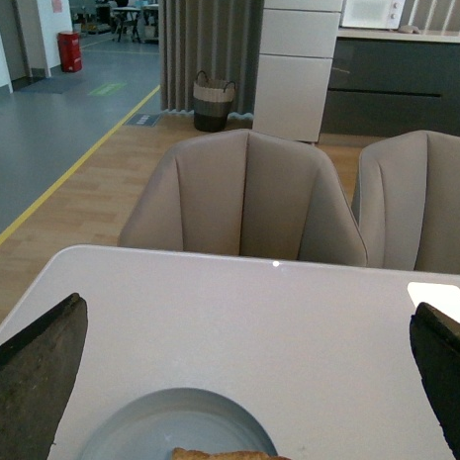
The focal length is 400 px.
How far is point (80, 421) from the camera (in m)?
0.441
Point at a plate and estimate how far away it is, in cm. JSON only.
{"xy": [155, 420], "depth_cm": 44.0}
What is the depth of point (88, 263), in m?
0.717
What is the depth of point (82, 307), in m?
0.097
